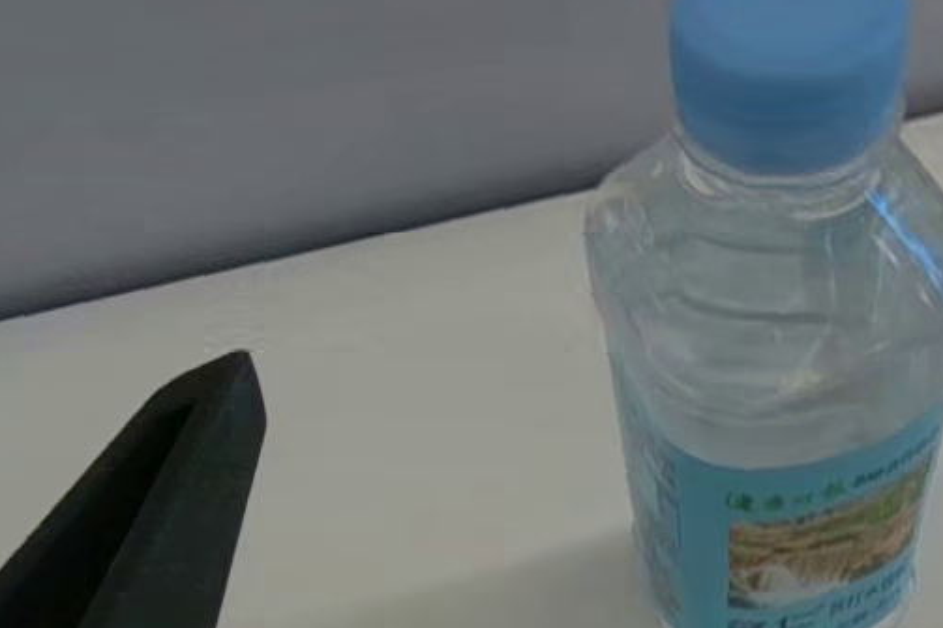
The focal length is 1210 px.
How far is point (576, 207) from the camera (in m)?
0.39
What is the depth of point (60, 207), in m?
0.35
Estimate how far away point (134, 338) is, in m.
0.37
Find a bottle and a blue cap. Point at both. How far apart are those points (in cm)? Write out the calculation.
Bottle: at (778, 237), depth: about 17.2 cm
Blue cap: at (786, 40), depth: about 15.4 cm
Offset across the image: about 2.2 cm
Depth offset = 17.2 - 15.4 = 1.8 cm
Total distance = sqrt(offset across the image^2 + depth offset^2) = sqrt(2.2^2 + 1.8^2) = 2.8 cm
